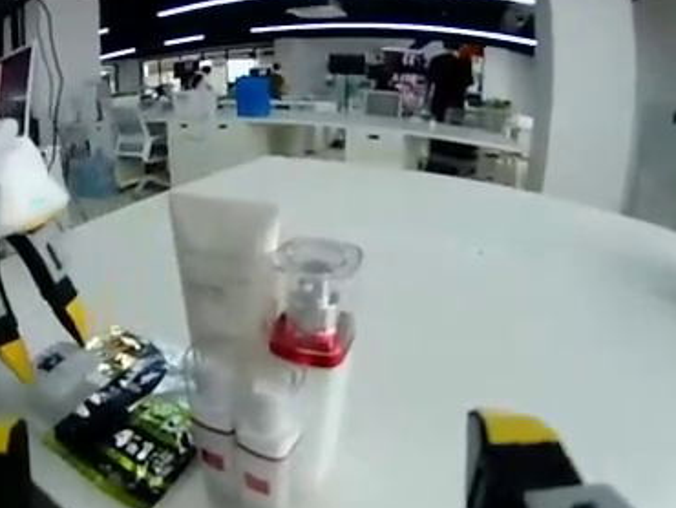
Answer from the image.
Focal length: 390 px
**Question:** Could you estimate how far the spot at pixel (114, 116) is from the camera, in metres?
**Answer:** It's 2.987 m away.

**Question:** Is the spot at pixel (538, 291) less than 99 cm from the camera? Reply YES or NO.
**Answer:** YES

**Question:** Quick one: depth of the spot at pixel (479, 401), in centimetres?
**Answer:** About 30.8 cm.

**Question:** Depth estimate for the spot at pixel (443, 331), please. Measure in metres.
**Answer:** Approximately 0.404 m.

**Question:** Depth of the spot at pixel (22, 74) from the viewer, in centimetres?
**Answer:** About 46.1 cm.

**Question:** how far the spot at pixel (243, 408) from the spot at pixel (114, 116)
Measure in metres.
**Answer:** ~3.735 m

